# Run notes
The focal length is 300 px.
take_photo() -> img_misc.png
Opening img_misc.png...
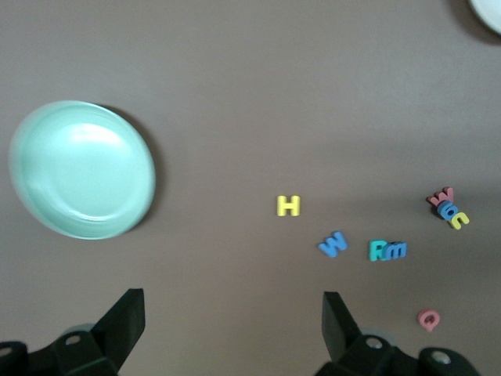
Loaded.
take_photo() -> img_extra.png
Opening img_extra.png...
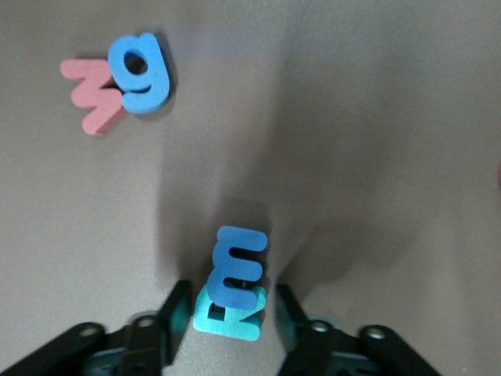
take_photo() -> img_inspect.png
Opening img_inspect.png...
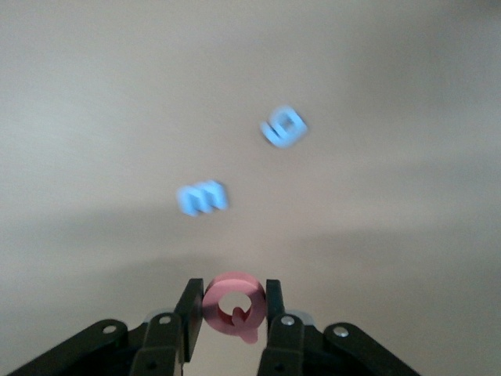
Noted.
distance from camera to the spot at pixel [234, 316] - 0.146 m
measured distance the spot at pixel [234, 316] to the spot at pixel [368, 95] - 0.213 m
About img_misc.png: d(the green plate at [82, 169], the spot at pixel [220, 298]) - 0.296 m
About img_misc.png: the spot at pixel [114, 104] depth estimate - 0.433 m
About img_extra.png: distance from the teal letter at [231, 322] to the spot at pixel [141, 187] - 0.080 m
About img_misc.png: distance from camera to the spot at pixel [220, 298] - 0.501 m
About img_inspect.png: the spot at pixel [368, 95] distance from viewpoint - 0.260 m
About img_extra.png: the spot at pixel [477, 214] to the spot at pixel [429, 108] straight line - 0.054 m
